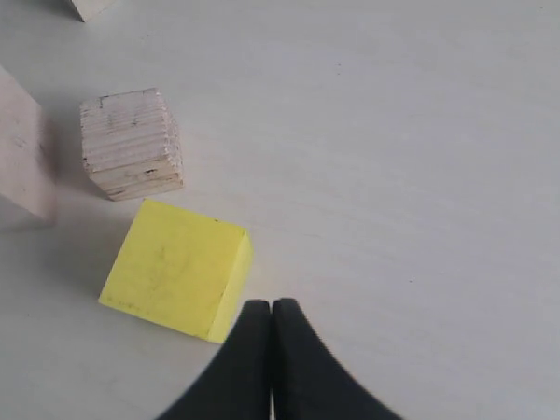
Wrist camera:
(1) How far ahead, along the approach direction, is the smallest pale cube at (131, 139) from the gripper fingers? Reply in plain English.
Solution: The approach depth from the fingertips to the smallest pale cube at (131, 139) is about 0.170 m.
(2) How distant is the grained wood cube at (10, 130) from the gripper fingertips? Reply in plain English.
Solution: Right now, the grained wood cube at (10, 130) is 0.211 m from the gripper tips.
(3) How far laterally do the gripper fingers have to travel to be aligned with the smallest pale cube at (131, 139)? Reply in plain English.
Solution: Laterally, the smallest pale cube at (131, 139) lies away from the gripper tips by 0.079 m left.
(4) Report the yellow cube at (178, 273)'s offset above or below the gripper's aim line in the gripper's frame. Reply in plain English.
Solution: For the arm to point straight at the yellow cube at (178, 273), its up/down shift in the gripper's own frame is 0.041 m down.
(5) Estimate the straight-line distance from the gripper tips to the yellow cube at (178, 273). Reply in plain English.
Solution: The Euclidean distance from the gripper fingertips to the yellow cube at (178, 273) is 0.124 m.
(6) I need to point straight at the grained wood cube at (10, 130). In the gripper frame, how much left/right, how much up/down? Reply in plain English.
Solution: In the gripper's frame, pointing the fingers straight at the grained wood cube at (10, 130) calls for a shift of 0.141 m left and 0.023 m up.
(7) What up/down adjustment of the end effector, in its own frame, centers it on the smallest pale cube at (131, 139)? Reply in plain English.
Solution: In tool coordinates, the vertical delta from the gripper's pointing axis to the smallest pale cube at (131, 139) is 0.015 m up.
